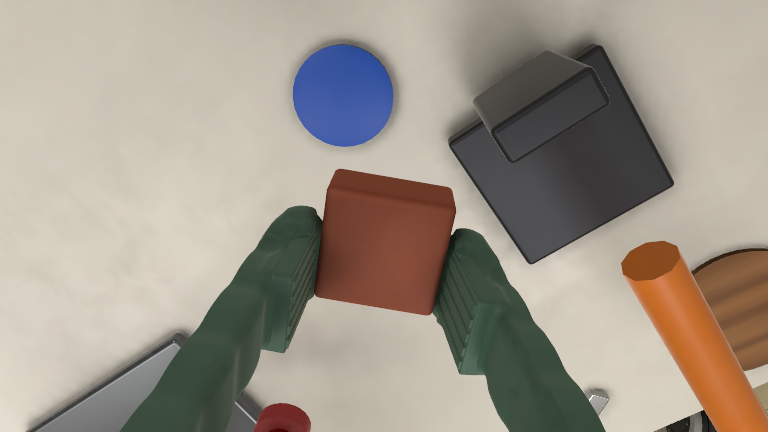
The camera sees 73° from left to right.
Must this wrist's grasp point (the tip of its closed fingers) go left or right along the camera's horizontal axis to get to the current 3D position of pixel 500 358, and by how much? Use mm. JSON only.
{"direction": "right", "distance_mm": 31}

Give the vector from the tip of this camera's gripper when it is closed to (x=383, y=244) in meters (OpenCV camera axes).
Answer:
(0.002, -0.007, -0.015)

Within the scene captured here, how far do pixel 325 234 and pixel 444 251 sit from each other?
0.04 metres

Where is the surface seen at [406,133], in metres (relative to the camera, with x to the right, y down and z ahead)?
(0.014, -0.051, 0.321)

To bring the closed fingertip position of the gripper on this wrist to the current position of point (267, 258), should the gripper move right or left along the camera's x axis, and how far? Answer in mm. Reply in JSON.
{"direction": "left", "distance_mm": 30}

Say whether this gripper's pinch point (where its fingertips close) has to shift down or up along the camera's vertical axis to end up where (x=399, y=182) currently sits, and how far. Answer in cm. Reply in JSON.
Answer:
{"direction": "up", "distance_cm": 2.7}

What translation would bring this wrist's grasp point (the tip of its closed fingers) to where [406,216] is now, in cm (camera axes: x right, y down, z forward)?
(0.9, -1.6, -1.9)

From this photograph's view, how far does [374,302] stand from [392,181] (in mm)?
40

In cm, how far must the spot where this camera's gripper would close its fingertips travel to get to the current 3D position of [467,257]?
3.2

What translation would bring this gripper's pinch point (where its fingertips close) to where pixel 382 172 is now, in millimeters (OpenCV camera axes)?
(1, -44, 156)

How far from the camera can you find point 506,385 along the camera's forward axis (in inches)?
5.00

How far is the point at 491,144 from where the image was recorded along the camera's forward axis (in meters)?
0.31

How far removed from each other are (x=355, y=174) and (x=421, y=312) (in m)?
0.05

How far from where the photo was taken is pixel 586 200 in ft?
1.04

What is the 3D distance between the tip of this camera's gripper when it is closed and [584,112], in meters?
0.12

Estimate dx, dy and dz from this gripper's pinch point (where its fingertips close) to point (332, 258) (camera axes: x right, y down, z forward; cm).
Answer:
(-1.5, -0.3, -1.2)

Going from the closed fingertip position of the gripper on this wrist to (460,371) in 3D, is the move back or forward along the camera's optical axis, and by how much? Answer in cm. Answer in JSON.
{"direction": "back", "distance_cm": 2.9}

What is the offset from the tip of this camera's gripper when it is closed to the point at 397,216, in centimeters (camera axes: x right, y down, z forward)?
(0.6, -1.6, -1.8)

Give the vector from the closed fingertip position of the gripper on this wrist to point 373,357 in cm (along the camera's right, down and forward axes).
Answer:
(-0.6, 9.0, 21.3)

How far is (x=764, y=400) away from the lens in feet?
5.00
